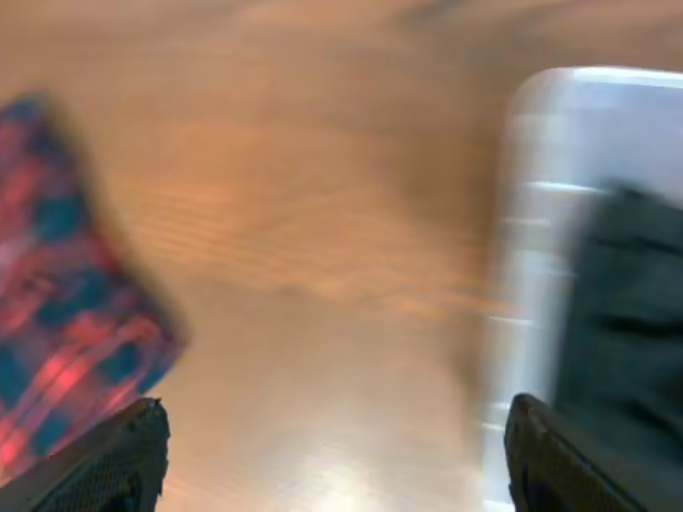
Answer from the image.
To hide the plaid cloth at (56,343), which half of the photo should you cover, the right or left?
left

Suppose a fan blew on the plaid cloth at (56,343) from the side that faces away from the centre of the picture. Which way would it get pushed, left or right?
right

